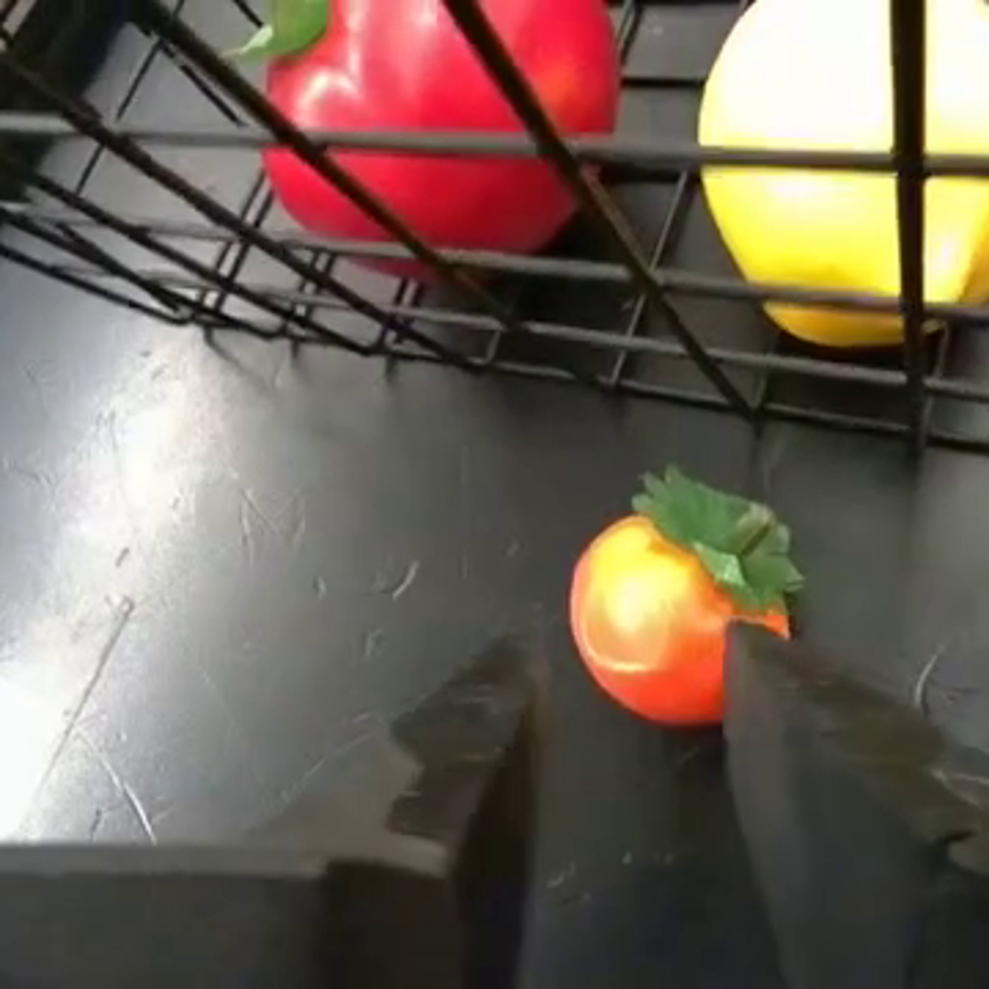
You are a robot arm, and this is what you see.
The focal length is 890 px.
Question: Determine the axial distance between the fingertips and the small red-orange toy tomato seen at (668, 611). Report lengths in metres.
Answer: approximately 0.013 metres

